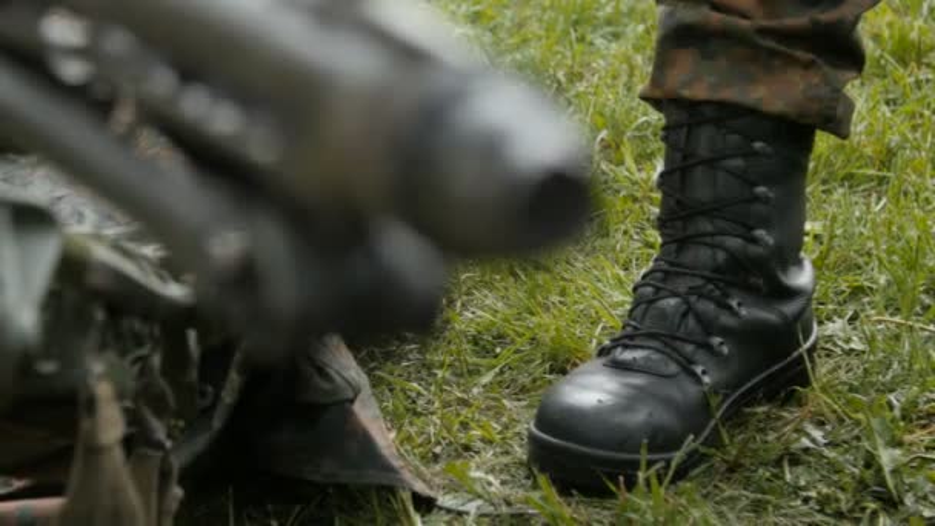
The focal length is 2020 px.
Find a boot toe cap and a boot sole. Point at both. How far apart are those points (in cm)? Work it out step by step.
Boot toe cap: at (620, 412), depth ≈ 133.1 cm
Boot sole: at (628, 466), depth ≈ 132.0 cm
Offset across the image ≈ 3.4 cm
Depth offset = 133.1 - 132.0 = 1.1 cm
Total distance = √(offset across the image² + depth offset²) = √(3.4² + 1.1²) = 3.6 cm
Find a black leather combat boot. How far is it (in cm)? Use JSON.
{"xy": [695, 305], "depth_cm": 138.9}
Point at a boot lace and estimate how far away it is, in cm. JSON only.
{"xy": [703, 277], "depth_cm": 139.7}
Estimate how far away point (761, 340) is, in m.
1.397
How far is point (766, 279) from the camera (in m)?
1.399
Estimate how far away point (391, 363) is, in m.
1.511
